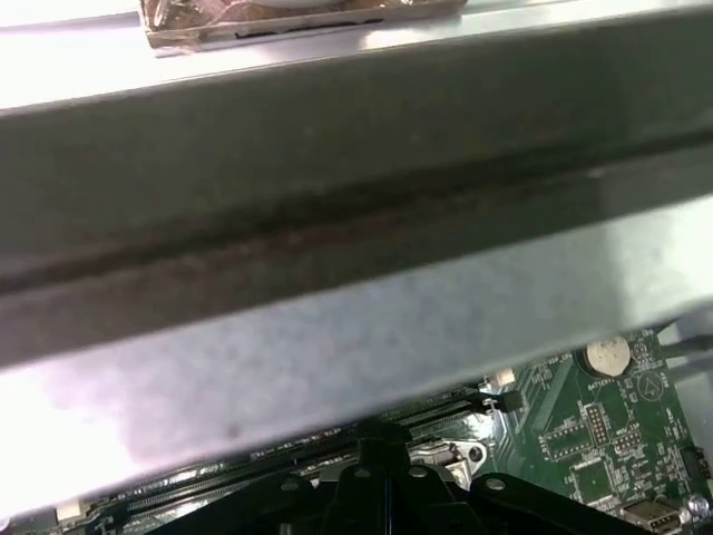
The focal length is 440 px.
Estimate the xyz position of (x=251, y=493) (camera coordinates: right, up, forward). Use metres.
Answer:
(-0.023, -0.049, 0.098)

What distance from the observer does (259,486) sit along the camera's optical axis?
0.100 metres

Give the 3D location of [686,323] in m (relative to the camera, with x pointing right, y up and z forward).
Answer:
(0.165, -0.025, 0.217)

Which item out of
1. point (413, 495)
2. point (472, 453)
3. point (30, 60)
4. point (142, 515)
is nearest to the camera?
point (413, 495)

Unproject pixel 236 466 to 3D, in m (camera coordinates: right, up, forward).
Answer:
(-0.043, -0.070, 0.160)

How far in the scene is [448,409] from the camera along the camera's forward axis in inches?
6.81

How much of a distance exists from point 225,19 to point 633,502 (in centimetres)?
27.8

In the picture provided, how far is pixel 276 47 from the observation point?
8.40 inches

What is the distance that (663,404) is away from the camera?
190 millimetres

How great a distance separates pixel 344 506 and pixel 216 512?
0.087 ft

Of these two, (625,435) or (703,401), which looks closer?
(625,435)

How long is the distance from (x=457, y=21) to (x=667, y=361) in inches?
7.92

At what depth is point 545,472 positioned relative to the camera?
6.98 inches

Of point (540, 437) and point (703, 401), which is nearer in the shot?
point (540, 437)

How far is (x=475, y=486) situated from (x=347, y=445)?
2.75 inches

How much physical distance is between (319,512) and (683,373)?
0.657 ft

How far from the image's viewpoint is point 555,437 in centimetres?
18.0

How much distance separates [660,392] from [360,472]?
0.515 ft

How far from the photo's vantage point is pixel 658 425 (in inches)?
7.41

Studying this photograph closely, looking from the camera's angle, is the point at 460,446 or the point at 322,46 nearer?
the point at 460,446

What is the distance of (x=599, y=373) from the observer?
0.599ft

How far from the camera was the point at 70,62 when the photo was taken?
0.198 meters

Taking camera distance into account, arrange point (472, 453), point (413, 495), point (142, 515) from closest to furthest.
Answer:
1. point (413, 495)
2. point (142, 515)
3. point (472, 453)
